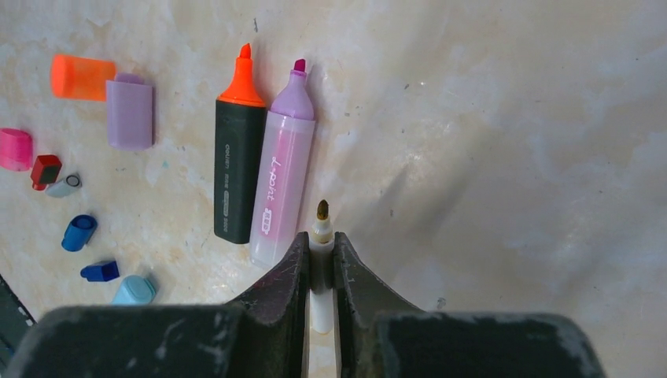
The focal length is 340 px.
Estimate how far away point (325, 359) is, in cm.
18.2
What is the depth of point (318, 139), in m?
0.162
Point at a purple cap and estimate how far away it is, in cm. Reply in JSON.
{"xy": [128, 92], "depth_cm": 19.5}
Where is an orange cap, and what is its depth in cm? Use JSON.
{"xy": [79, 74], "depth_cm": 20.3}
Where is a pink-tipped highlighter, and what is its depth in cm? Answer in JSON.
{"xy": [290, 118], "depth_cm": 15.1}
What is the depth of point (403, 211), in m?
0.149
